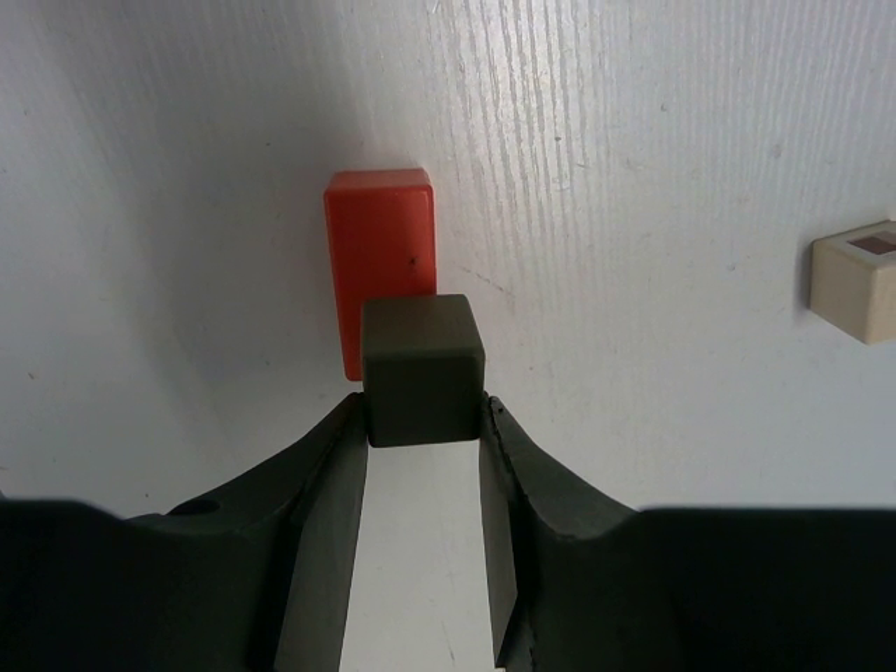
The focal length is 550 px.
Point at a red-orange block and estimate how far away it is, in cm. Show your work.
Pixel: (381, 210)
Opposite edges: (334, 278), (434, 266)
Apparent size = sqrt((434 - 334)^2 + (278 - 266)^2) = 101 px
Real size ≈ 2.9 cm
Distance from the camera = focal length * real size / apparent size = 550 * 2.9 / 101 = 15.8 cm
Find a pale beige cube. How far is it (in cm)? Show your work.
Pixel: (854, 262)
Opposite edges: (853, 231), (853, 335)
Apparent size = 335 - 231 = 104 px
Real size ≈ 3.7 cm
Distance from the camera = focal length * real size / apparent size = 550 * 3.7 / 104 = 19.6 cm
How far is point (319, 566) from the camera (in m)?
0.09
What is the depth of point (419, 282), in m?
0.16
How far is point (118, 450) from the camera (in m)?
0.21
